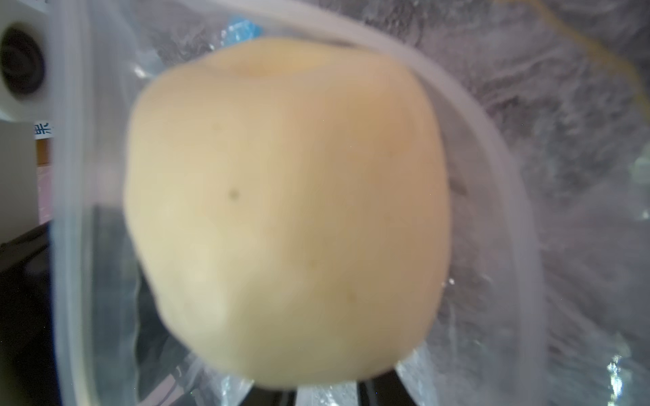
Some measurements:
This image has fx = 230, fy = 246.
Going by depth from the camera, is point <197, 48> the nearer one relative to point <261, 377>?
No

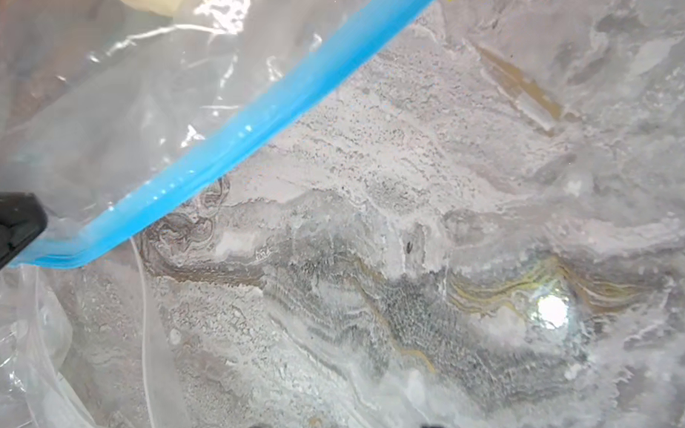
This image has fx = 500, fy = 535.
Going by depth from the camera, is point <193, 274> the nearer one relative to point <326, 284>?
No

